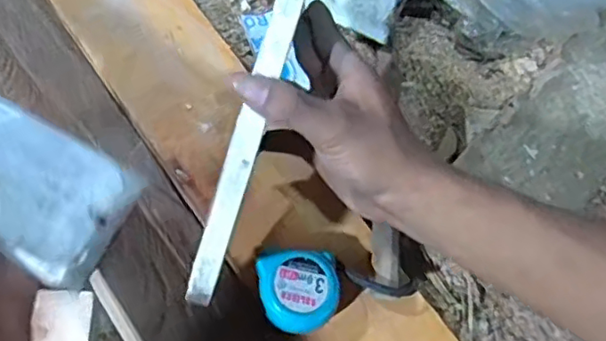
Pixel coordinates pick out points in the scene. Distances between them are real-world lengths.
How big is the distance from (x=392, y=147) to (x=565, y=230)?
0.102 metres

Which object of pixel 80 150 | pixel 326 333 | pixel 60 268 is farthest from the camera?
pixel 326 333

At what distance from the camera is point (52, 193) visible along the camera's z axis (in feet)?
1.015

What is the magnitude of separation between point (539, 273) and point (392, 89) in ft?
0.751

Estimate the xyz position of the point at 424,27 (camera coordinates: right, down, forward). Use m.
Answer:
(0.113, -0.135, 0.559)

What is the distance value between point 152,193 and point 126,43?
12.9 cm

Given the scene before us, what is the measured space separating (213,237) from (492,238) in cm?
15.7

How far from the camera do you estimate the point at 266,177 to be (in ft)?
1.574

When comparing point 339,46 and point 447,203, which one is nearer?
point 447,203

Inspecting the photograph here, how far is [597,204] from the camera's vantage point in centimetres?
53.2

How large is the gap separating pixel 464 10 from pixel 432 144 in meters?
0.119

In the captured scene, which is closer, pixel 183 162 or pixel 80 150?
pixel 80 150

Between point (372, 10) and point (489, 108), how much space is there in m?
0.133

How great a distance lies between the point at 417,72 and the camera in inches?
20.93

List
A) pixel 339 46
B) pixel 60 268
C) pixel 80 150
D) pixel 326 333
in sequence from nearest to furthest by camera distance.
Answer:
1. pixel 60 268
2. pixel 80 150
3. pixel 339 46
4. pixel 326 333

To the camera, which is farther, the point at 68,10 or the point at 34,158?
the point at 68,10

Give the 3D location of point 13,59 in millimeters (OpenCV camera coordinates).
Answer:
(-227, -87, 444)

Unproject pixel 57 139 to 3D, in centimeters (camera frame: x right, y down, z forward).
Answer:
(-14.2, -1.8, 33.0)

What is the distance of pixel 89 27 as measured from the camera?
0.475 m

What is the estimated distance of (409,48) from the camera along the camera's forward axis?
541 millimetres

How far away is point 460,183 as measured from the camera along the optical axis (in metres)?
0.346

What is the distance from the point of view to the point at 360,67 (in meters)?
0.368

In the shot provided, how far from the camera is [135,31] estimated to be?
19.09 inches
